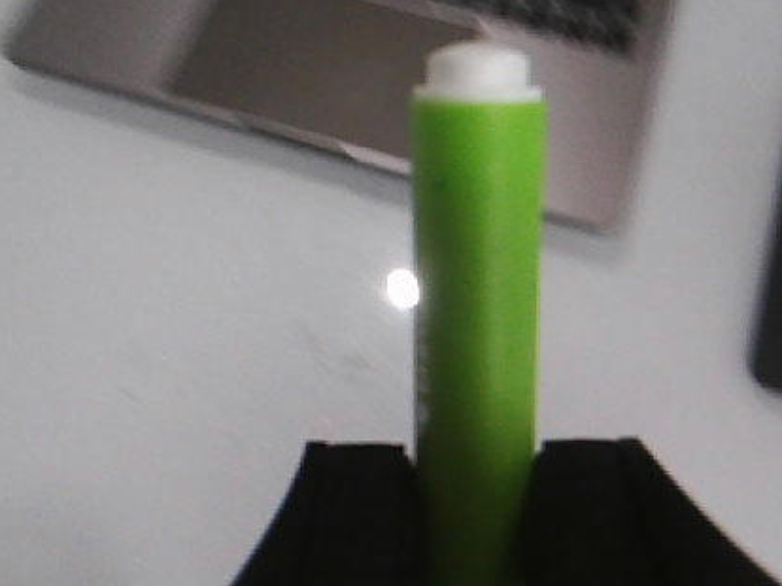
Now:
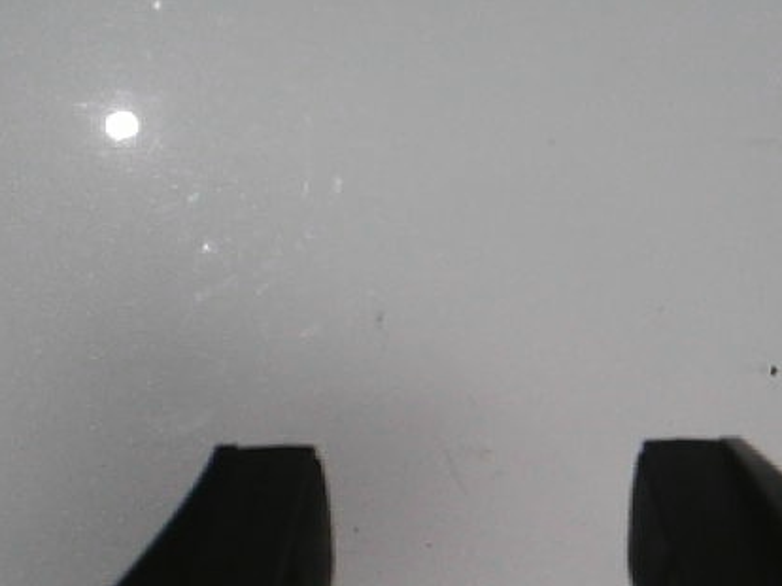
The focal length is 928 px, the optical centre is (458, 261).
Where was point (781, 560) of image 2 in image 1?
on the gripper
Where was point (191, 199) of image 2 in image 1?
out of view
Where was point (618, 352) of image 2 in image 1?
out of view
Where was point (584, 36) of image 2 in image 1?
out of view
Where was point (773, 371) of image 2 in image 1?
out of view
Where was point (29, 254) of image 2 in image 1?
out of view
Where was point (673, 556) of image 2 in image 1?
on the gripper
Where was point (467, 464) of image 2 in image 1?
out of view
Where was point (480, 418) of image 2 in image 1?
out of view
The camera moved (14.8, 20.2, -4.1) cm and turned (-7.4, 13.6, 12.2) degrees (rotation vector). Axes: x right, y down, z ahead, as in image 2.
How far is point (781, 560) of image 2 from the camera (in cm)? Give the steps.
Match in image 1: it moves with the camera, so can't triangulate
Estimated depth ~ 8.6 cm
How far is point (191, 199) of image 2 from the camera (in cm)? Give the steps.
Match in image 1: out of view, so can't triangulate
Estimated depth ~ 35.4 cm
